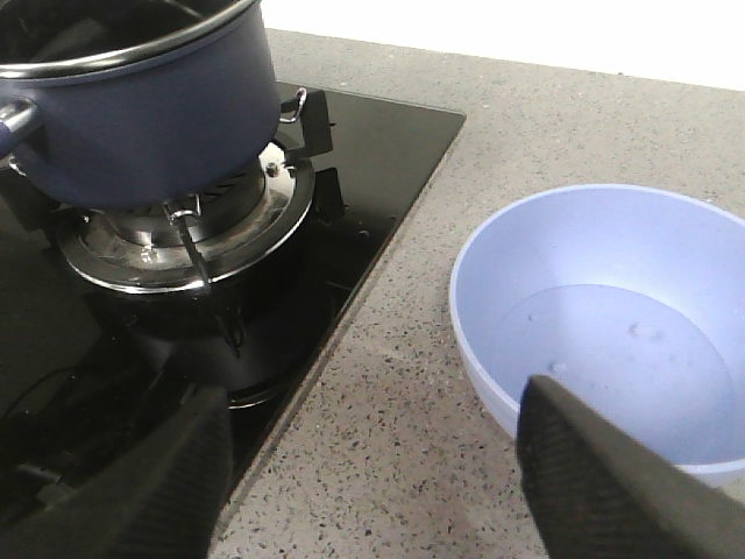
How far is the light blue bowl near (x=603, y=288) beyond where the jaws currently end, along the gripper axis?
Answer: 189 mm
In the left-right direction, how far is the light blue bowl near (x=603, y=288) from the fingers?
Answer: Right by 126 mm
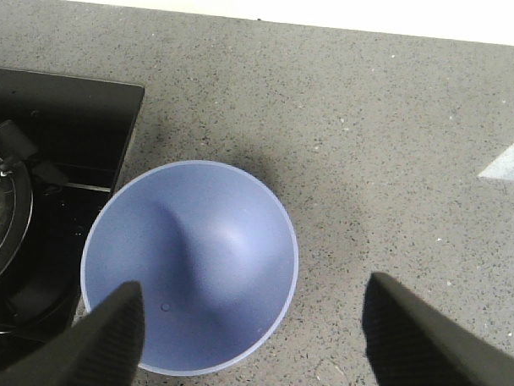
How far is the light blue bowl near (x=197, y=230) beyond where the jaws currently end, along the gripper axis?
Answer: 223 mm
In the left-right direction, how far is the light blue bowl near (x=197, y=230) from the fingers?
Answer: Left by 48 mm
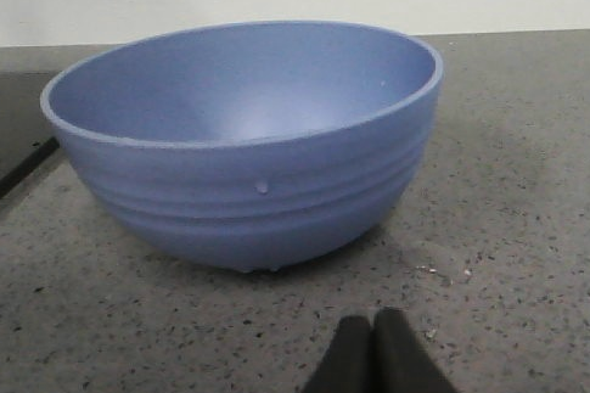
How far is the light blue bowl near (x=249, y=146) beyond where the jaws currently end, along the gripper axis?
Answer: 66 mm
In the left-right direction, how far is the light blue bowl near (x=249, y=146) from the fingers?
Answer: Left by 35 mm
